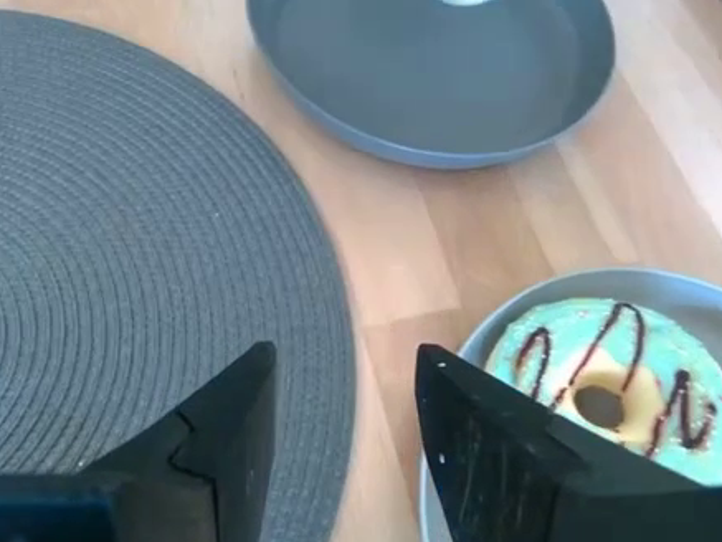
Need the left-right offset of the donut at (582, 346) wrt the fingertips.
Answer: Measured sideways from the fingers, the position of the donut at (582, 346) is 9.0 cm right.
Robot self-check: advance 10 cm in gripper direction; still short of the donut at (582, 346)? Reply YES or NO.
Answer: NO
